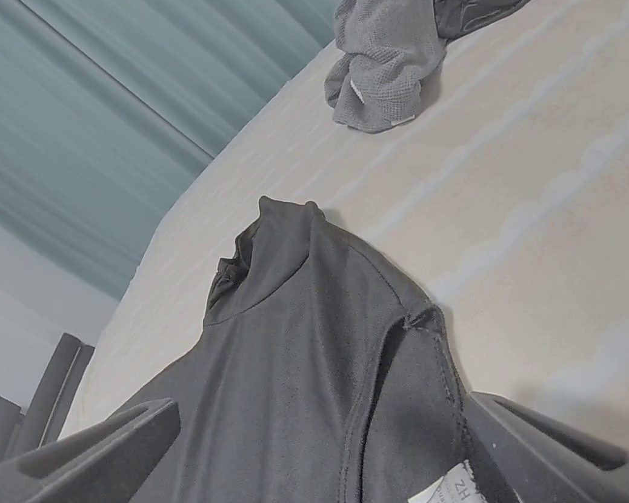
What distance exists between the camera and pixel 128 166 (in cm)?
162.1

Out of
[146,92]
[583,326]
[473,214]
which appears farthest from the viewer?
[146,92]

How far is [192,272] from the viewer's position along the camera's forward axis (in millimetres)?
509

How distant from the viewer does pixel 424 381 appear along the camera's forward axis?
5.33 inches

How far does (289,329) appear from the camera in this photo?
0.228 m

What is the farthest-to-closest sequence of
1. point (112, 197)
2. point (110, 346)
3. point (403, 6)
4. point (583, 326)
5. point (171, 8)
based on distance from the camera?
point (112, 197)
point (171, 8)
point (110, 346)
point (403, 6)
point (583, 326)

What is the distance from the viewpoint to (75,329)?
6.588 feet

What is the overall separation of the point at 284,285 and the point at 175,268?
0.448 metres

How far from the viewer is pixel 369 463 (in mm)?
128

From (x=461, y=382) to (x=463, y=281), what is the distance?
0.172ft

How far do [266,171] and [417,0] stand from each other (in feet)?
1.143

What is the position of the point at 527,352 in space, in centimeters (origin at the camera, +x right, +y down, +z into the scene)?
(8.7, 4.2, 11.1)

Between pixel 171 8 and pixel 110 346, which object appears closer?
pixel 110 346

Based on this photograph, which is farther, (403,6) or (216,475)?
(403,6)

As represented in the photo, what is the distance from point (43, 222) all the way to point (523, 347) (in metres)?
2.674

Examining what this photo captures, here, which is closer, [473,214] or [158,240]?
[473,214]

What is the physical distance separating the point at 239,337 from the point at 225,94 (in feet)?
4.754

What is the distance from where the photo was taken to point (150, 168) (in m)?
1.634

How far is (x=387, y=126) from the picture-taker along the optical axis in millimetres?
297

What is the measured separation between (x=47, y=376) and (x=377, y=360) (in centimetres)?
248.0

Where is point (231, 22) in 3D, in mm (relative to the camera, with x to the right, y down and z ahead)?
(-371, -1020, 1178)

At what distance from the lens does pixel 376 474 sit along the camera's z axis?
123 mm

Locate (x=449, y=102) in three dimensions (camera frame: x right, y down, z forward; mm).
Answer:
(120, -132, 250)
